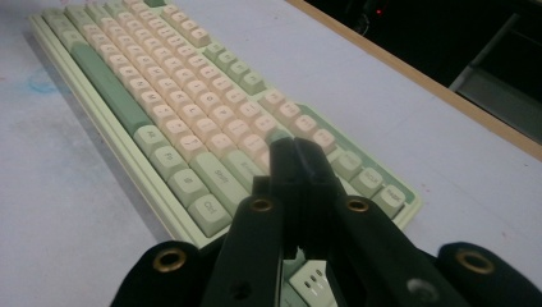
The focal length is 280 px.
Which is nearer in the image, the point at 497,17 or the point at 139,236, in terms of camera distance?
the point at 139,236

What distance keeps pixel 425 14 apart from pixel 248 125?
5.726 ft

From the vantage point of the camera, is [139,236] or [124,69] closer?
[139,236]

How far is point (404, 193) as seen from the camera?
0.667 feet

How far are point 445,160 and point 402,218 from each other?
0.485 feet

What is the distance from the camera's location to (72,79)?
0.224m

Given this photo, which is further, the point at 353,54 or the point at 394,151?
the point at 353,54

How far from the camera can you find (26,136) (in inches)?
7.92

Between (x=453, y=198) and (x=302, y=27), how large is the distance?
0.330 metres

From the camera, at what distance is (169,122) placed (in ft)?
0.662

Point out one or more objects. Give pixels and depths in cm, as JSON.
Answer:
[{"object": "keyboard", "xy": [159, 96], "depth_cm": 21.8}]

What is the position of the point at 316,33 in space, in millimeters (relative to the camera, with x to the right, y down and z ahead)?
(73, -191, 443)

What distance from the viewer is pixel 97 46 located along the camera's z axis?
0.806 feet

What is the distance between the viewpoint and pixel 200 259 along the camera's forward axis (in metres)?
0.060

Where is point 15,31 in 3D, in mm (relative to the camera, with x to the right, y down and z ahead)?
(-255, -122, 278)

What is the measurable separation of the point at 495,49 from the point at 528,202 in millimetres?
1382

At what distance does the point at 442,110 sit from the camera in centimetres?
36.8

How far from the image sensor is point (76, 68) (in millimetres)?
230
